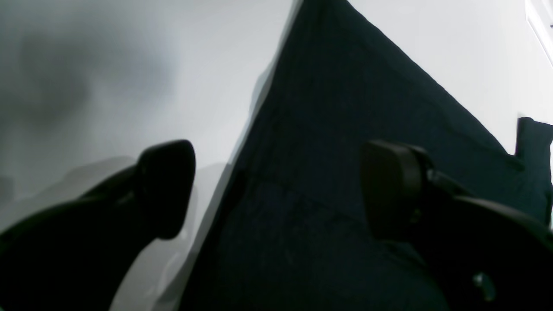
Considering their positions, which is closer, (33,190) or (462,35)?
(33,190)

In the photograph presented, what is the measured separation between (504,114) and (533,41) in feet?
0.511

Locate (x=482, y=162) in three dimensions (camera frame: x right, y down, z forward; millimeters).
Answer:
(248, 6, 285)

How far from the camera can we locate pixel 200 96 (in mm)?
190

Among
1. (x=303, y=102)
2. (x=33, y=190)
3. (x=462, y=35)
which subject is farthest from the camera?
(x=462, y=35)

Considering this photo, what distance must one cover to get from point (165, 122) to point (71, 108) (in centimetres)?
5.9

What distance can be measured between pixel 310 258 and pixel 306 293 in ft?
0.105

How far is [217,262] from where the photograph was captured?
0.191 metres

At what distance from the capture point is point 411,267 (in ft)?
0.857

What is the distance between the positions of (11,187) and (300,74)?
22.7cm

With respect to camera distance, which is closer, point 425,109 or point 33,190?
point 33,190

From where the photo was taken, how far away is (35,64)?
152mm

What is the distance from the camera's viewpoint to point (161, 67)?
18.0 cm

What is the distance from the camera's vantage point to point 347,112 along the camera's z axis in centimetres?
23.8

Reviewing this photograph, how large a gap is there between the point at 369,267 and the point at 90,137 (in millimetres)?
270

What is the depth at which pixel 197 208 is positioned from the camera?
0.612 ft

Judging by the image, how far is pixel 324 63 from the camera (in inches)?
9.02

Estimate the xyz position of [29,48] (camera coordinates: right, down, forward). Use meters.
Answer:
(-0.167, -0.073, 0.151)

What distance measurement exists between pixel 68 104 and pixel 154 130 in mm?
55

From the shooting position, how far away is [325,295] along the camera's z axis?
0.224 m

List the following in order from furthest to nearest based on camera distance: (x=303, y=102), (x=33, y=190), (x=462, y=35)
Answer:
(x=462, y=35), (x=303, y=102), (x=33, y=190)

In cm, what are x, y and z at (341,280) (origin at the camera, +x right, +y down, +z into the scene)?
(5.9, 12.0, 23.0)

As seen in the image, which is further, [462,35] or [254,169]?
[462,35]
